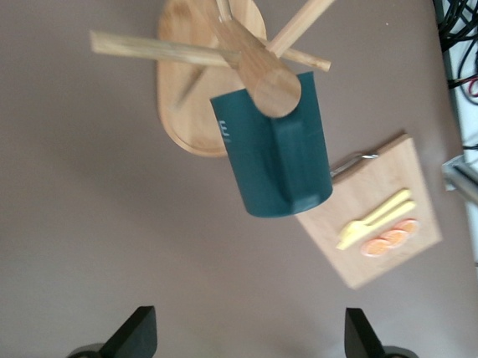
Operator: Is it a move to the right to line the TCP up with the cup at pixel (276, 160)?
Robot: yep
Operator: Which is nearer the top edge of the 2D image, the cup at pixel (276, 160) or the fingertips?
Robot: the cup at pixel (276, 160)
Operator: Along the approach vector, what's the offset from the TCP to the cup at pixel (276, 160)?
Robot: 1.4 inches
